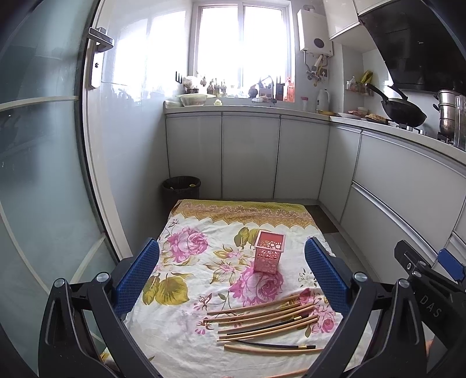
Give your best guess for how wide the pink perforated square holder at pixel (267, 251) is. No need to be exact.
7 centimeters
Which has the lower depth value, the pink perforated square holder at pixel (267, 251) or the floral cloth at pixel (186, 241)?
the pink perforated square holder
